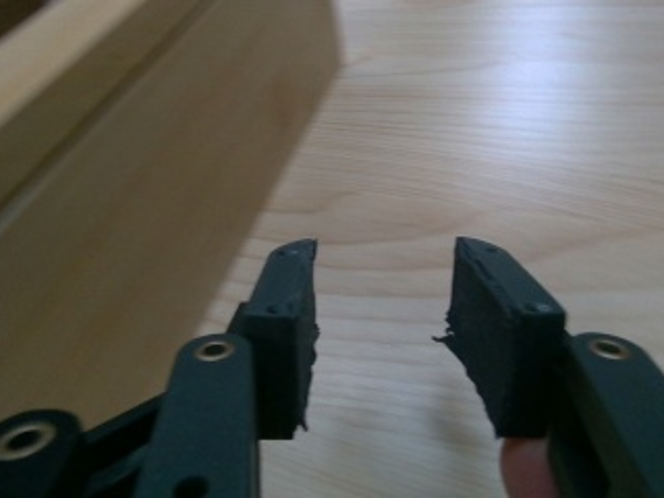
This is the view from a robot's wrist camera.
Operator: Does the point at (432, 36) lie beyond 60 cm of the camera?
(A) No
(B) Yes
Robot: A
